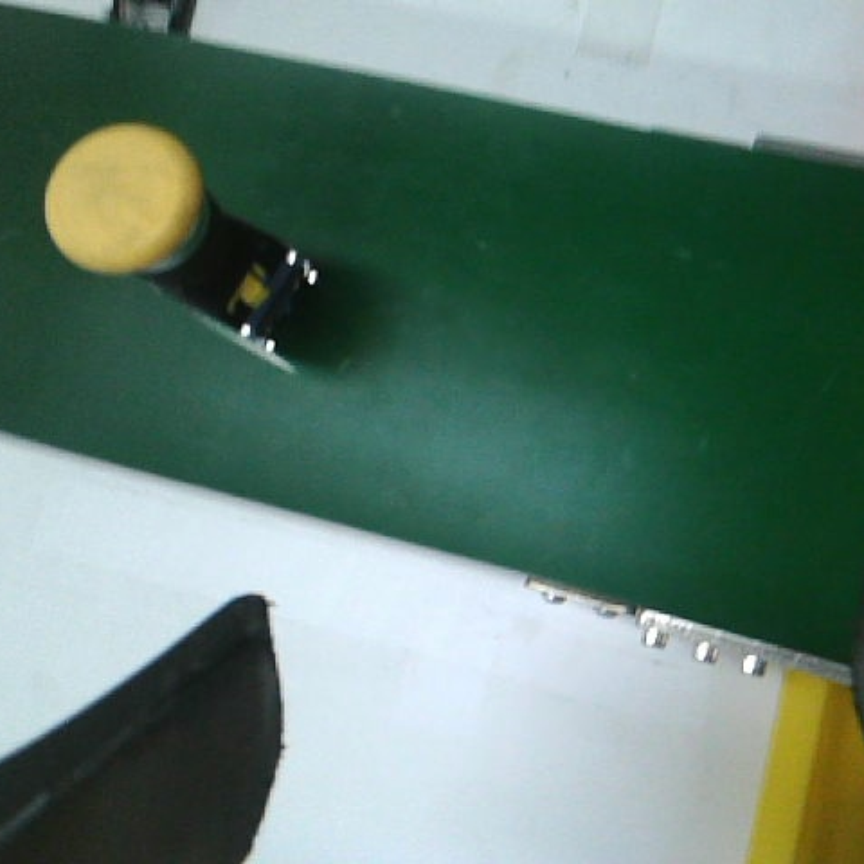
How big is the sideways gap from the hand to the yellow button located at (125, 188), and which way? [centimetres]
left by 10.3
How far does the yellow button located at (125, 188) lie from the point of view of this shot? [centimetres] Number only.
20.6
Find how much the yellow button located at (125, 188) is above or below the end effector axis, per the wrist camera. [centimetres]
up by 4.7
